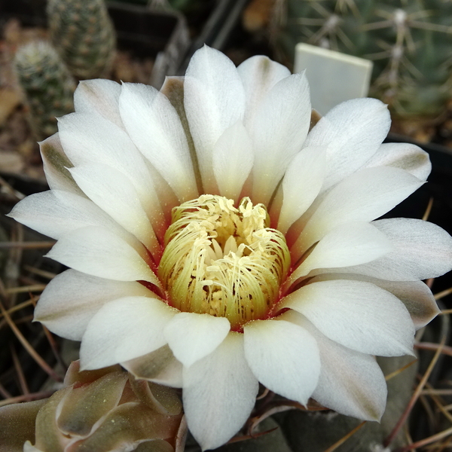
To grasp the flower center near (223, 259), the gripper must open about 2cm.
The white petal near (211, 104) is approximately 1cm in width.
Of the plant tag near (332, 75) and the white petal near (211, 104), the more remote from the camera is the plant tag.
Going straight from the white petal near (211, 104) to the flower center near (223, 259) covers 2cm.
